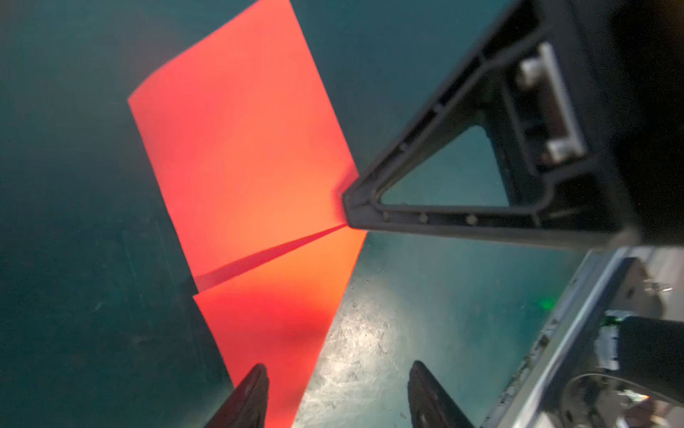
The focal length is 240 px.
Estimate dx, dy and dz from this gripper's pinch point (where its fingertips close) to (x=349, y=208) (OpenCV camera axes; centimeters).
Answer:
(0.5, -5.7, 1.2)

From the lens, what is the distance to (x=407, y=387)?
158 mm

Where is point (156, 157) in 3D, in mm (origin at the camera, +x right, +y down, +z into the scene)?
(-97, -33, 127)

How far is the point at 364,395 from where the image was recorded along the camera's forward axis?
0.487 feet

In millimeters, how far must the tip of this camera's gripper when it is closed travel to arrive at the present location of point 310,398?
64

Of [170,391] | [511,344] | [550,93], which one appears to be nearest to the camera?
[550,93]

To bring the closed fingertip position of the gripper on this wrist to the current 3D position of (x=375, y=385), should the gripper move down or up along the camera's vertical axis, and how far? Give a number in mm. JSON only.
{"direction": "down", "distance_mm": 45}

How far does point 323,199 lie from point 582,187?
3.86 inches

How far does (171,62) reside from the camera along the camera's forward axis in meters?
0.134

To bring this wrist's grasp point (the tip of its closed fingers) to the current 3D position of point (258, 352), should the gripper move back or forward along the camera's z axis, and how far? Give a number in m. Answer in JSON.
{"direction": "forward", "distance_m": 0.032}

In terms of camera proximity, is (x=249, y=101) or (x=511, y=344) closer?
(x=249, y=101)

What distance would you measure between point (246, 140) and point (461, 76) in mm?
105

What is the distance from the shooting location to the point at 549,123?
6.3 centimetres

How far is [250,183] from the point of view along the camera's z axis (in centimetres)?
13.0

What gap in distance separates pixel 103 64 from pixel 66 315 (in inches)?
4.64

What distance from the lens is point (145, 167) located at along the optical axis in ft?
0.411

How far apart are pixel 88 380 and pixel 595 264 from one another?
385 mm

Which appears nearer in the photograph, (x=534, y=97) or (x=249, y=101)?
(x=534, y=97)

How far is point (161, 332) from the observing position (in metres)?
0.120

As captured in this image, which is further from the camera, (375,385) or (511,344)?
(511,344)

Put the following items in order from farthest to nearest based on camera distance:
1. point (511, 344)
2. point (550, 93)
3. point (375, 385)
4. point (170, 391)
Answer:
point (511, 344) > point (375, 385) > point (170, 391) > point (550, 93)

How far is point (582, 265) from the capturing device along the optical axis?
0.229m

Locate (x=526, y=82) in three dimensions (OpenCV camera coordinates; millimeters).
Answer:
(50, -35, 64)

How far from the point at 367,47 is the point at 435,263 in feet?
0.521

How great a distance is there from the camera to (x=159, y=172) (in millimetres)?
126

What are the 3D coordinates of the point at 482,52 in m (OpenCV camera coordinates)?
(0.043, -0.048, 0.072)

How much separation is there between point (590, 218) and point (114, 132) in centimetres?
19.5
